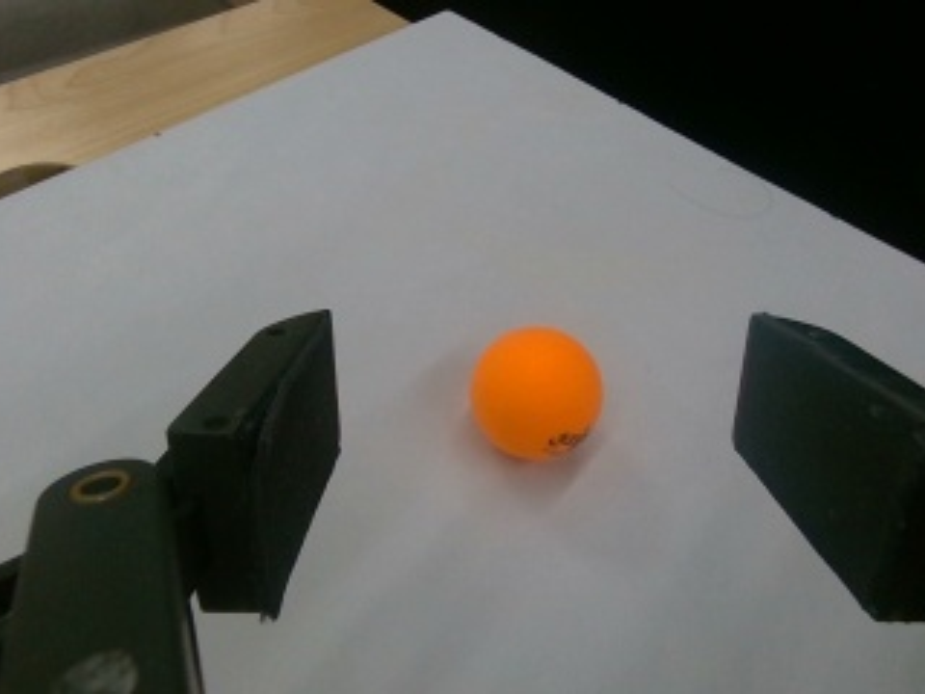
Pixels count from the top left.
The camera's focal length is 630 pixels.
Input: Estimate the camera's range to the orange ball located at <536, 394>.
(a) 3 in (b) 11 in (c) 7 in (d) 5 in
Output: c
Input: 0.65 in: is the orange ball located at <536, 394> wider than that?
(a) No (b) Yes
Output: b
